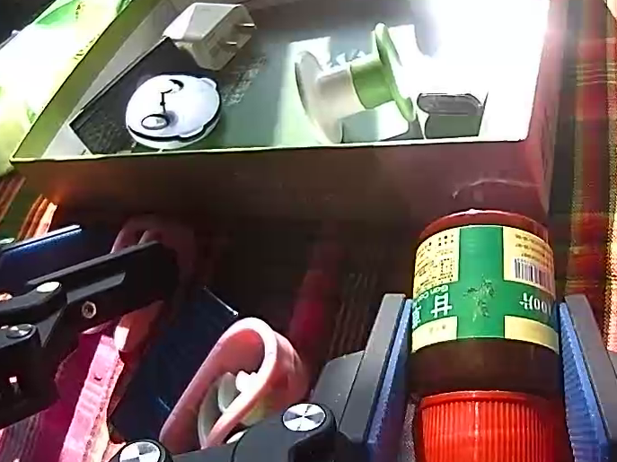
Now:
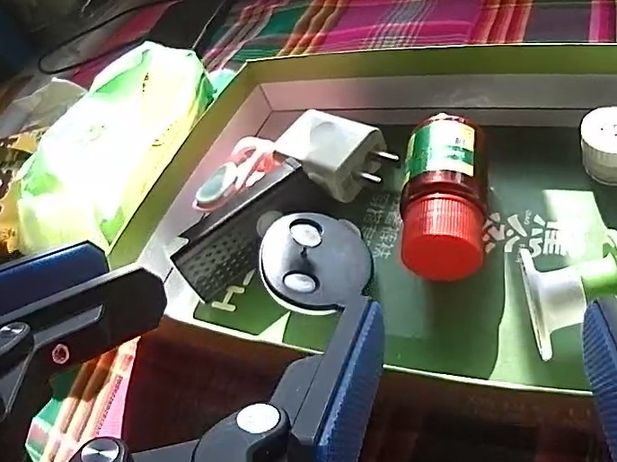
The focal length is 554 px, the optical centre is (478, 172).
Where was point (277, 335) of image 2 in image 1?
hidden
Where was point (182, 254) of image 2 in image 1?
[79, 120]
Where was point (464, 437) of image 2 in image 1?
[263, 233]
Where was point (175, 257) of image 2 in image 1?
[73, 124]
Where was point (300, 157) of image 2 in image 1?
[179, 36]
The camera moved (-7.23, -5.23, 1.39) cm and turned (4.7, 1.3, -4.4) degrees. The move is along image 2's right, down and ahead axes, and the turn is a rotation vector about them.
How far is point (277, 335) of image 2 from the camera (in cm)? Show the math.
Same point in image 1: hidden, so can't triangulate
Depth ≈ 18.8 cm
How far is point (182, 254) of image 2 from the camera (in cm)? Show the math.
Same point in image 1: (79, 120)
Lens distortion: too large to triangulate
Depth ≈ 18.7 cm
